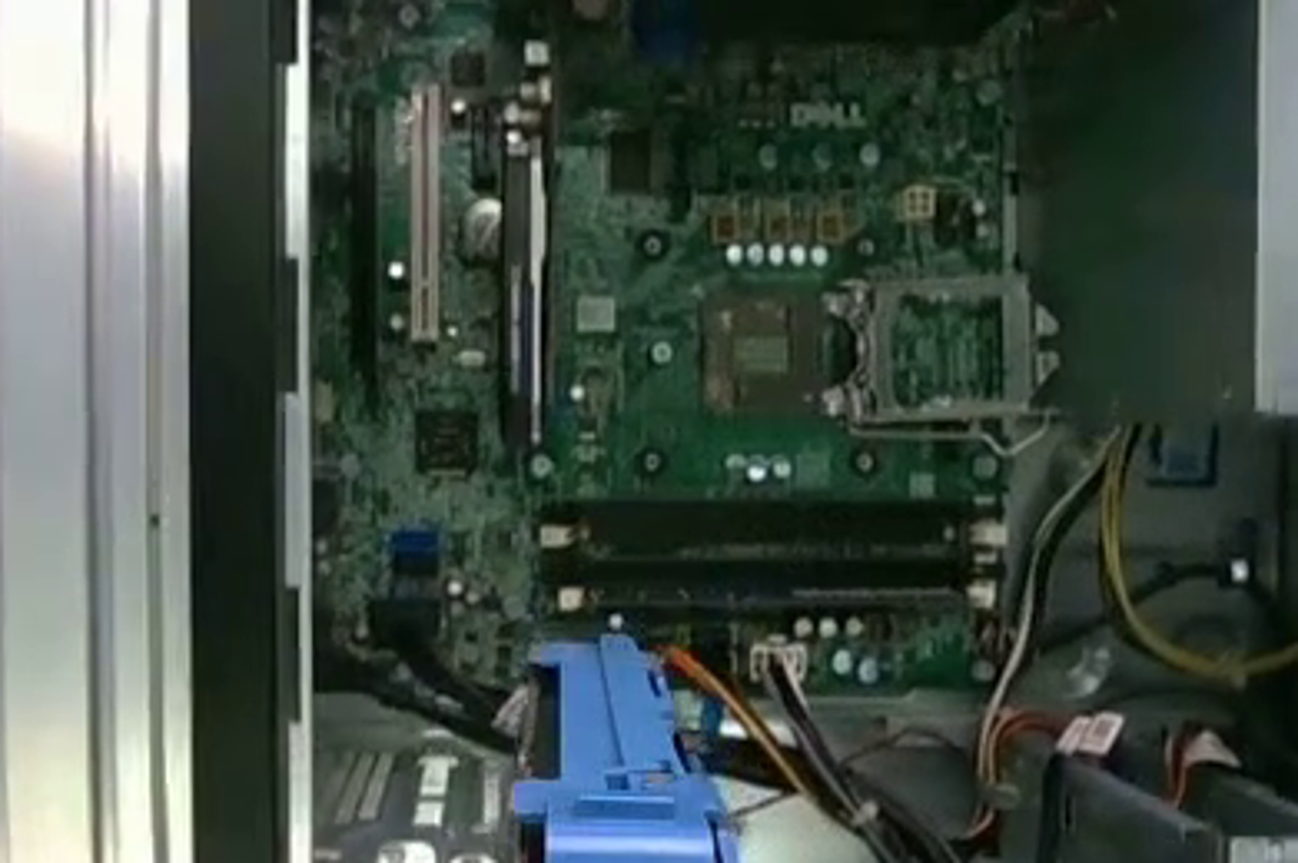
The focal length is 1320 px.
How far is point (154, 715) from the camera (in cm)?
47.7
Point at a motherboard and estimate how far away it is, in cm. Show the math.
Location: (678, 333)
Endpoints: (661, 637), (677, 63)
Span in the image = √((677 - 661)² + (637 - 63)²) = 574 px
Physical span ≈ 19.9 cm
Depth = focal length · physical span / span in the image = 1320 · 19.9 / 574 = 45.8 cm
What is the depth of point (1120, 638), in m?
0.469
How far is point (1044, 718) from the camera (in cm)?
43.9
